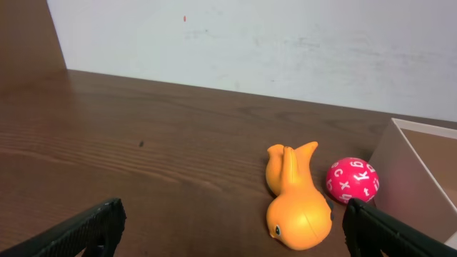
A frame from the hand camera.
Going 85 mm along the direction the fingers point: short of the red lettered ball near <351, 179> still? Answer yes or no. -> yes
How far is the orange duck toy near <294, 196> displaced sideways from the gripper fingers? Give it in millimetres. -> 71 right
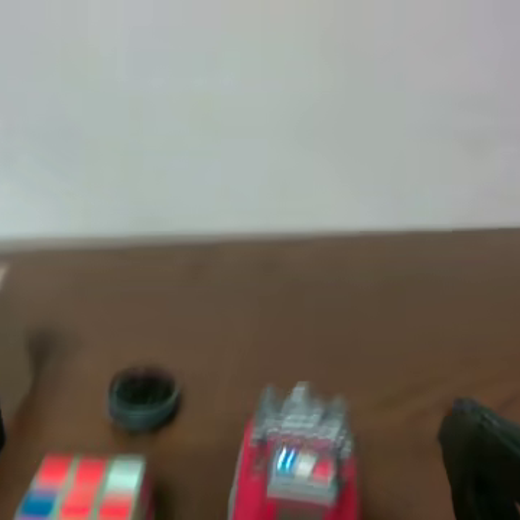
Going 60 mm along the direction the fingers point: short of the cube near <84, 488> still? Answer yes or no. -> yes
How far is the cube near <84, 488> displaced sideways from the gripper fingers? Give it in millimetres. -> 66 left
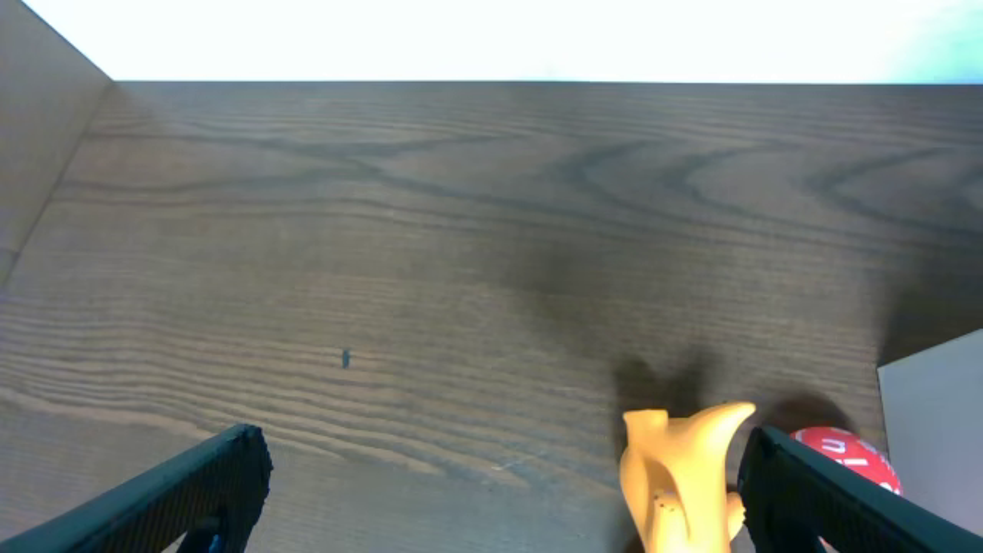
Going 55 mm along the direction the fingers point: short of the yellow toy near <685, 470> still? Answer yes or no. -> yes
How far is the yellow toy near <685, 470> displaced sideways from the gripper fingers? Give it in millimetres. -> 104 right
